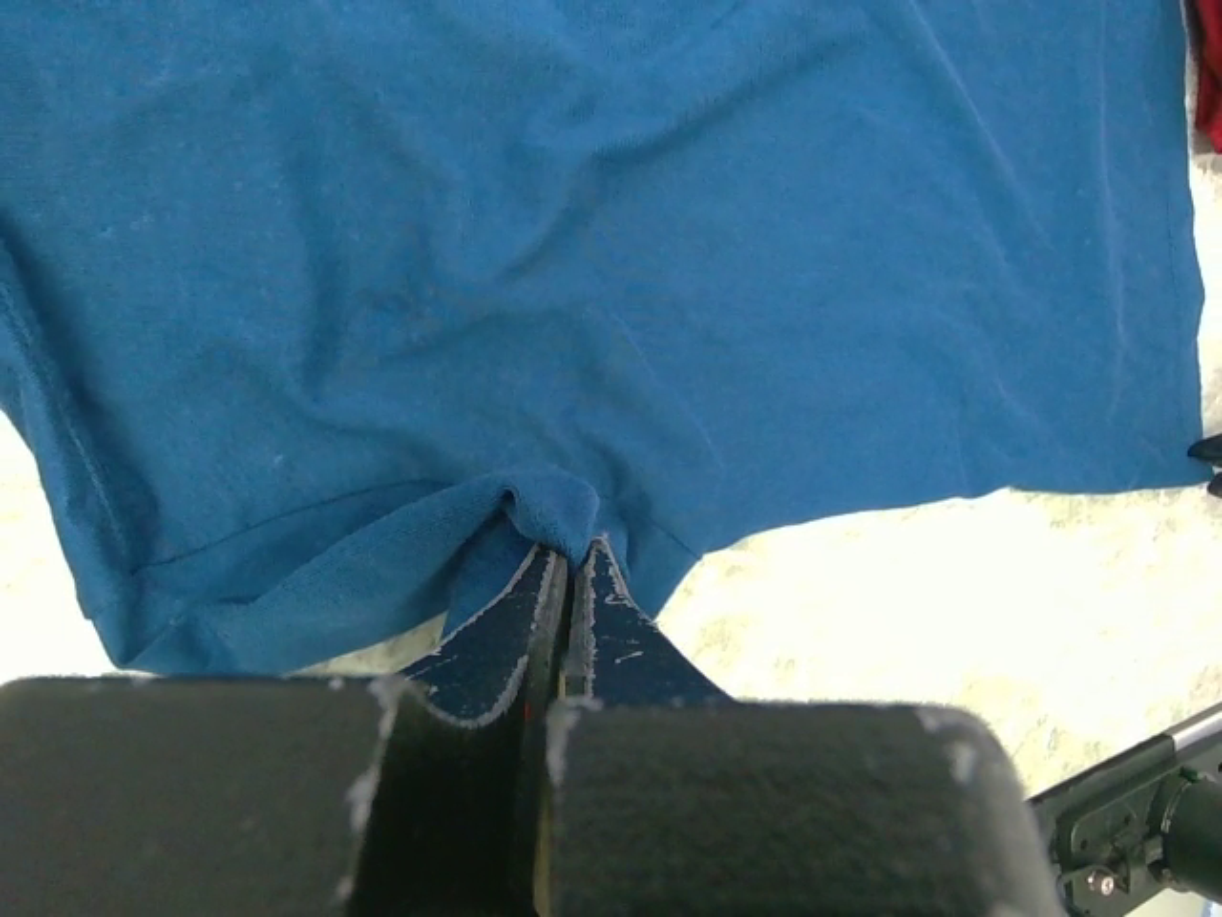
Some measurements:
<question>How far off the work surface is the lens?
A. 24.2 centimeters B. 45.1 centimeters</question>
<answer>A</answer>
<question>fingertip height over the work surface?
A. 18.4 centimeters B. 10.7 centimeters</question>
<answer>B</answer>
